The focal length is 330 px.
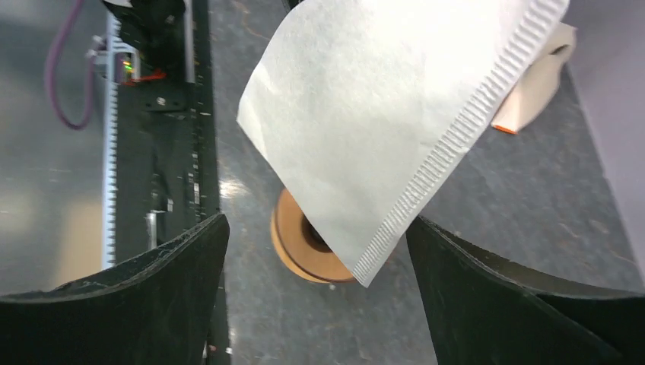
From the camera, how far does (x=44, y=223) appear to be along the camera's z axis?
441 mm

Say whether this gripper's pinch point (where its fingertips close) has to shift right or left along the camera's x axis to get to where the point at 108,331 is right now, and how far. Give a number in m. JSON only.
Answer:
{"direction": "left", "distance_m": 0.041}

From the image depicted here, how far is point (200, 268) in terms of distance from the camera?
0.12m

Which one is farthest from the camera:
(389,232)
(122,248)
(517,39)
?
(122,248)

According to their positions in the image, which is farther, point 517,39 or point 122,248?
point 122,248

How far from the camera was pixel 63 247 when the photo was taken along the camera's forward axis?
0.44 metres

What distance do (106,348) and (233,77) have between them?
53.4 cm

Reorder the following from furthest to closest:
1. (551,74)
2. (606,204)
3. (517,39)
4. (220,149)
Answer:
(606,204) > (551,74) > (220,149) > (517,39)

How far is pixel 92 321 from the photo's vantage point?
61mm

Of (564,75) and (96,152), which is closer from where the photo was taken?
(96,152)

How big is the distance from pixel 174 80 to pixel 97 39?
0.458 feet

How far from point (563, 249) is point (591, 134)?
0.25 m

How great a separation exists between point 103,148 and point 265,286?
31.2 cm

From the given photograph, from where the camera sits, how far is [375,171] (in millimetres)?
115

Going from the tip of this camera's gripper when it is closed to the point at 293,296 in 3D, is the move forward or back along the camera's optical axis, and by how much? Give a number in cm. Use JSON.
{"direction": "forward", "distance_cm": 32.3}

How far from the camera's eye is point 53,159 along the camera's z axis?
463 mm

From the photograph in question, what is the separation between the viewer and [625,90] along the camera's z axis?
58.0 centimetres

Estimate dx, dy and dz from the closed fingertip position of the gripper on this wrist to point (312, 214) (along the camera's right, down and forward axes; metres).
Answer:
(-0.002, -0.004, -0.005)

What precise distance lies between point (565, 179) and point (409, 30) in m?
0.66

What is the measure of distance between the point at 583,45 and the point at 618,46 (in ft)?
0.22

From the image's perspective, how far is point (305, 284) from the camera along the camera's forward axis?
1.572 feet

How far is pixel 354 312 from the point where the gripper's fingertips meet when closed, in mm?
376

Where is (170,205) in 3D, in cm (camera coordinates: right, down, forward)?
(-21.8, 3.3, 47.4)

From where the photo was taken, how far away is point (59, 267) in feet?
1.41

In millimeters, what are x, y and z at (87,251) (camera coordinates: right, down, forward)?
(-317, 93, 441)

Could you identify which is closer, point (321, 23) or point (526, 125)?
point (321, 23)

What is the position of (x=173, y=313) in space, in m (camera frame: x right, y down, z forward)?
(-0.043, 0.037, 0.093)
